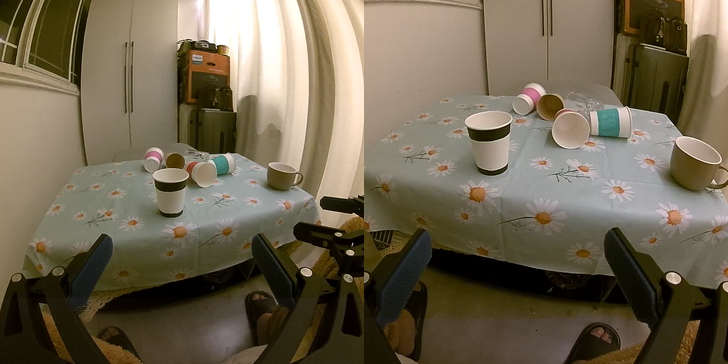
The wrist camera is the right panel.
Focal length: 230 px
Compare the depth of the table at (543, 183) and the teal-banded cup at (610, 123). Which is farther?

The teal-banded cup is further away.

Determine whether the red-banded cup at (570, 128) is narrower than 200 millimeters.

yes

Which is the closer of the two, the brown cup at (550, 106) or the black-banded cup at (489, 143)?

The black-banded cup, by the look of it.

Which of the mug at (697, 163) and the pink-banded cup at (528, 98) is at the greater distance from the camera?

The farther one is the pink-banded cup.

